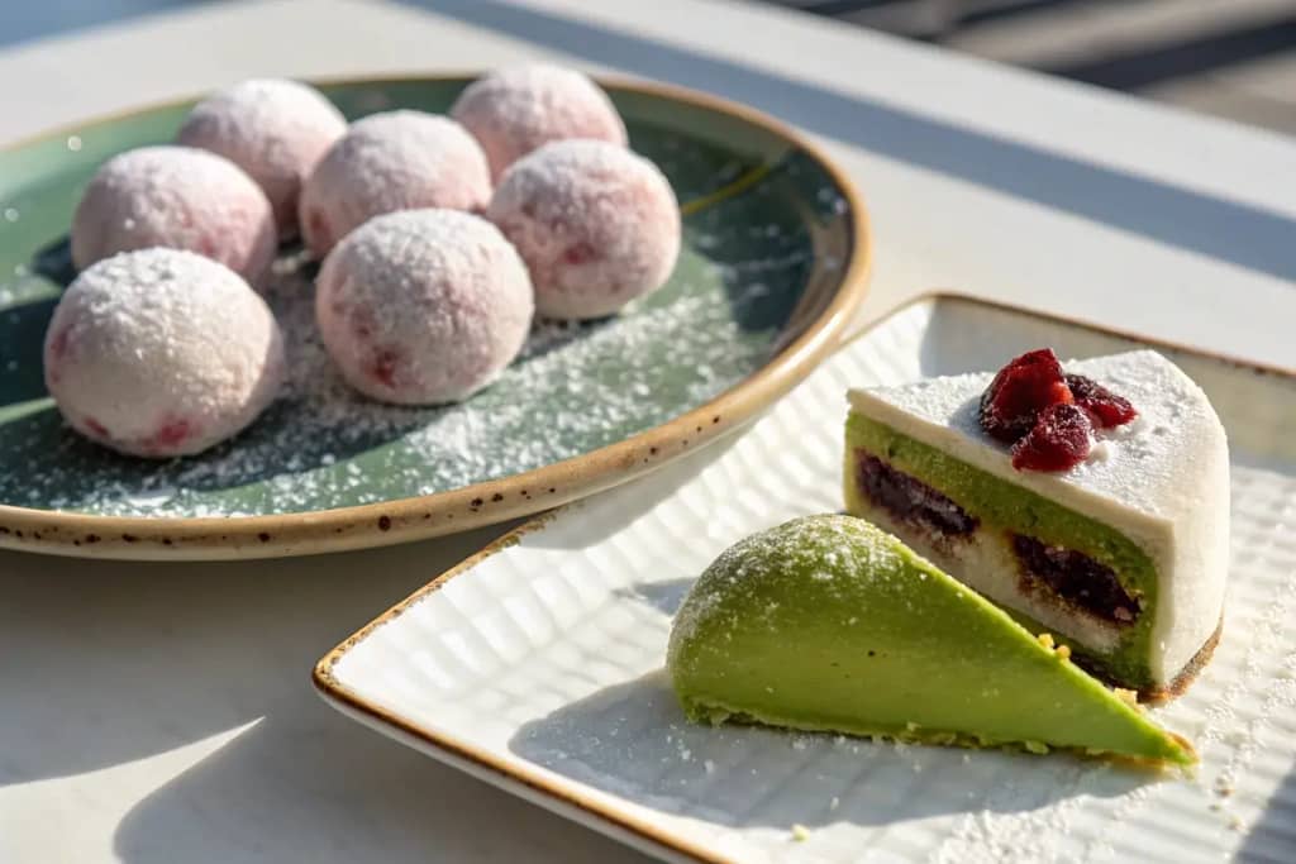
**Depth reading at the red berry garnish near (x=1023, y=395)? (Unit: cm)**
about 38.8 cm

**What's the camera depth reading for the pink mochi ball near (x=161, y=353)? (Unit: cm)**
about 41.6 cm

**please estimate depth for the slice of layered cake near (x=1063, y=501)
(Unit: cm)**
about 38.3 cm

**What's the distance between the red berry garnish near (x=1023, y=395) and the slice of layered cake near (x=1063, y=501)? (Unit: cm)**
about 2.0 cm

